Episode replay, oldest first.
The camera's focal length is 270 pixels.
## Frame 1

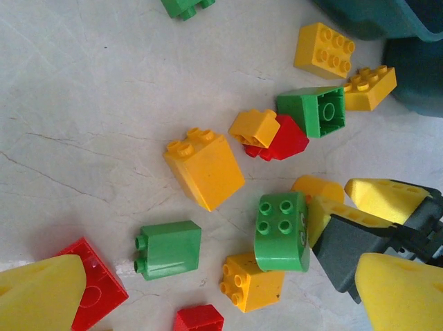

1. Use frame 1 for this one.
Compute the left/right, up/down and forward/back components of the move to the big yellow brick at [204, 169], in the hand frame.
Left 0.3 inches / up 0.0 inches / forward 3.0 inches
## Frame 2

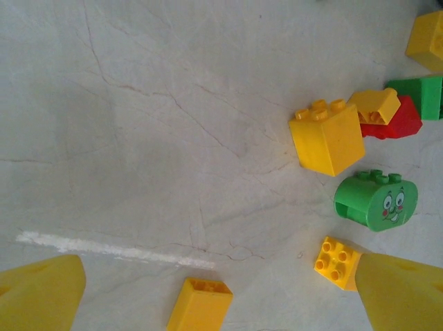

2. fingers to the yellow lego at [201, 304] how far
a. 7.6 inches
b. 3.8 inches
b
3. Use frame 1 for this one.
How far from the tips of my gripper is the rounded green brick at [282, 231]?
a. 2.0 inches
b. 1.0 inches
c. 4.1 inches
c
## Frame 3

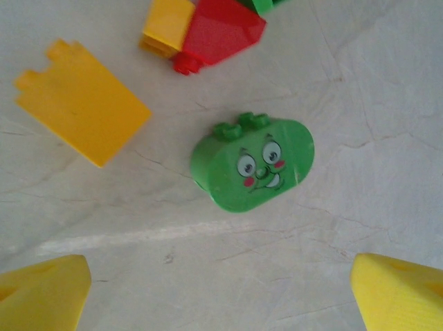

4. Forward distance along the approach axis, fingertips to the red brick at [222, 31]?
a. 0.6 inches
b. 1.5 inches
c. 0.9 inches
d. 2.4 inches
d
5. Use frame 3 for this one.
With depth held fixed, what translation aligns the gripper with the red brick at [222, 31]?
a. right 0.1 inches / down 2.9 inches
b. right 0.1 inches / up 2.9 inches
b
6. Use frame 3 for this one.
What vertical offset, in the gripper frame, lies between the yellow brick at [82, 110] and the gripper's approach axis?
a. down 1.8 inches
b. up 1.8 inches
b
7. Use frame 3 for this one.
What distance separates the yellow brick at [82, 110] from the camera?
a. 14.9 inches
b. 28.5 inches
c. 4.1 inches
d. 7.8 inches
c
